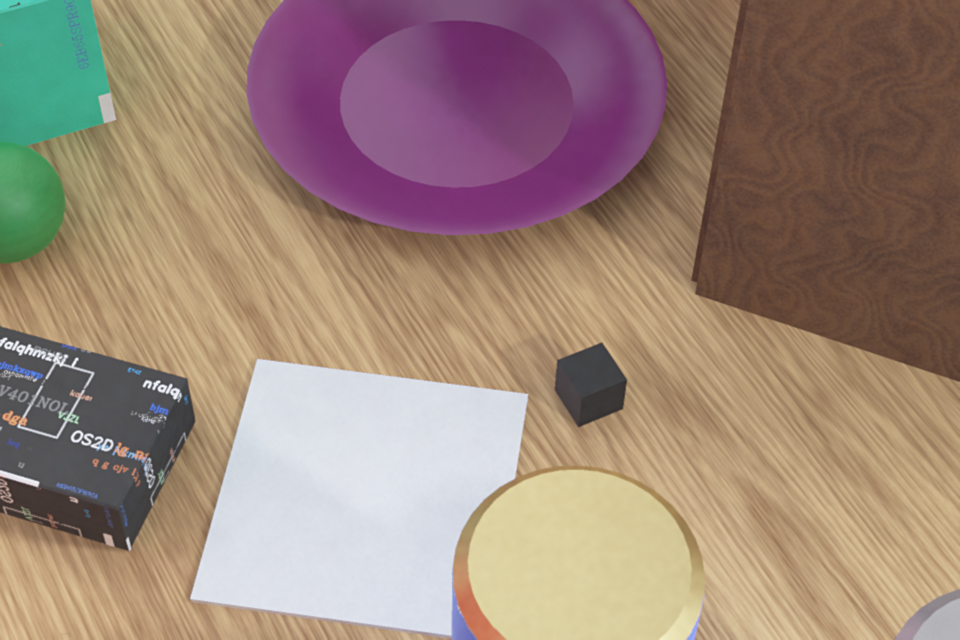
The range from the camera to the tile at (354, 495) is 60.7 cm.
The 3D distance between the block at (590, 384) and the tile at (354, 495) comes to 9.1 cm.
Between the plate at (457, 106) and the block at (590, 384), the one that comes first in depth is the block.
